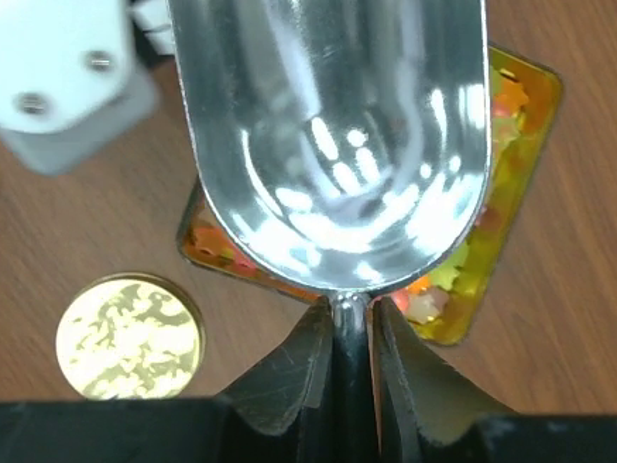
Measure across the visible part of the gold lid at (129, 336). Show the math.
Actual size: about 8.4 cm
Opposite edges: (57, 336), (204, 336)
Size in pixels = 204 - 57 = 147 px
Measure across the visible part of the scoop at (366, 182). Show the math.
Actual size: about 6.0 cm
Opposite edges: (205, 189), (487, 177)
Size in pixels = sqrt((487 - 205)^2 + (189 - 177)^2) = 282 px
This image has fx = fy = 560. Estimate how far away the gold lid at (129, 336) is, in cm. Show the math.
Distance from the camera = focal length * actual size / size in pixels = 560 * 8.4 / 147 = 32.0 cm
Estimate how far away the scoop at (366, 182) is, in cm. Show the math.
Distance from the camera = focal length * actual size / size in pixels = 560 * 6.0 / 282 = 11.9 cm
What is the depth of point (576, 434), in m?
0.033
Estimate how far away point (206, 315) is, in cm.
34.7
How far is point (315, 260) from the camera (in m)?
0.118
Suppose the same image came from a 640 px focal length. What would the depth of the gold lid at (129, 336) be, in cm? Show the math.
Distance from the camera = focal length * actual size / size in pixels = 640 * 8.4 / 147 = 36.6 cm
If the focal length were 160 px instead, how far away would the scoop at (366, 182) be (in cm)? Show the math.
Distance from the camera = focal length * actual size / size in pixels = 160 * 6.0 / 282 = 3.4 cm
